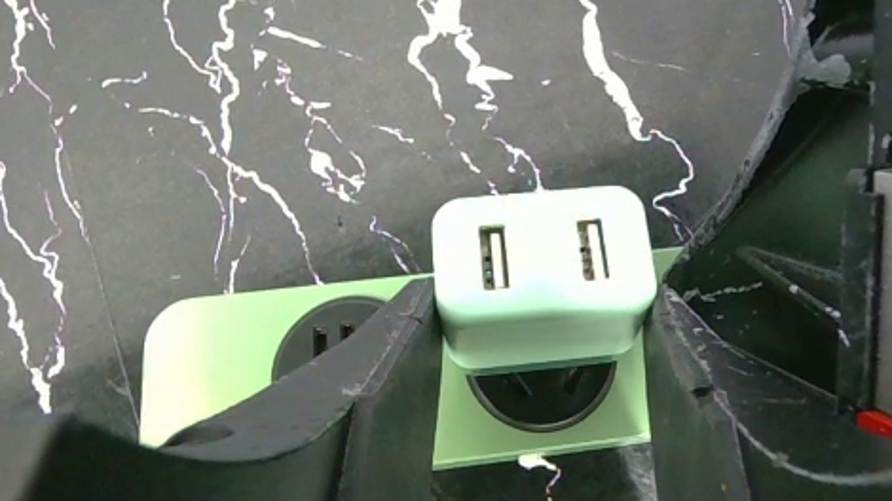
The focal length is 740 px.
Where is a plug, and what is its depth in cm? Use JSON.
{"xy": [547, 270], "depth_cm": 13.3}
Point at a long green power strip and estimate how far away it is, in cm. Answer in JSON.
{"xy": [209, 346], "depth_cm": 17.1}
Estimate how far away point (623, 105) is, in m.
0.233
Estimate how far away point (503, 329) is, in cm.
13.4
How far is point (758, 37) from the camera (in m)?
0.244
